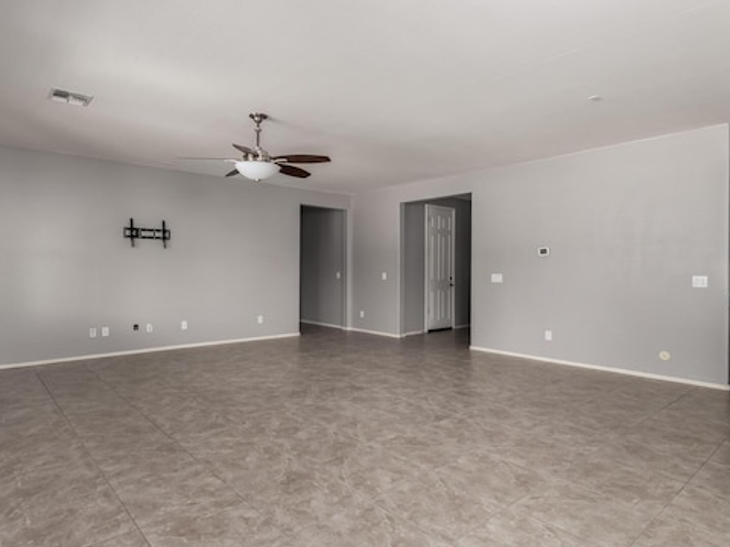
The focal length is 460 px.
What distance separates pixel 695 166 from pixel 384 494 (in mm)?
4920

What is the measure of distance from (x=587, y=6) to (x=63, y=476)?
413cm

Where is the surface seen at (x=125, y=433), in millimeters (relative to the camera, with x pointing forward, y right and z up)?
(3374, -1817, -1213)

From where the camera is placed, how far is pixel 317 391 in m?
4.70

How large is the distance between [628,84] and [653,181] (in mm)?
2059

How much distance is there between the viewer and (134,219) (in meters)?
6.42

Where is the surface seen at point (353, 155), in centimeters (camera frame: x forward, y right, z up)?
(604, -17, 154)

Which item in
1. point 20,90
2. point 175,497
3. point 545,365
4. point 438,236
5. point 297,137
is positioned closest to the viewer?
point 175,497

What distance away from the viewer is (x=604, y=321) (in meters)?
5.90

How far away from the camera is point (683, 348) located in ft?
17.5

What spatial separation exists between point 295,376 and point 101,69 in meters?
3.58

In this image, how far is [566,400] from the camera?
14.9ft

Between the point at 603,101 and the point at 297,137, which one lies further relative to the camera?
the point at 297,137

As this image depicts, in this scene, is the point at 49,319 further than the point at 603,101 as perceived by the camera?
Yes

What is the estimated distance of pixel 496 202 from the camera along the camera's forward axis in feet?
22.8

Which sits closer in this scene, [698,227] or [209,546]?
[209,546]

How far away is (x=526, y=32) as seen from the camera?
299 centimetres

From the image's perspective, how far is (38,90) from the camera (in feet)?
12.1

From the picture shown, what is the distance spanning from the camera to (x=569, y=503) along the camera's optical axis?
257cm

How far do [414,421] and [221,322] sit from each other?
4558 mm

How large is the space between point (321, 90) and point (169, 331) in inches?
183

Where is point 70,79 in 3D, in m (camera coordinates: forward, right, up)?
(3.52, -2.36, 1.55)

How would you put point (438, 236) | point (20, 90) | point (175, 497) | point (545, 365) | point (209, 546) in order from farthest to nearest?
point (438, 236) → point (545, 365) → point (20, 90) → point (175, 497) → point (209, 546)
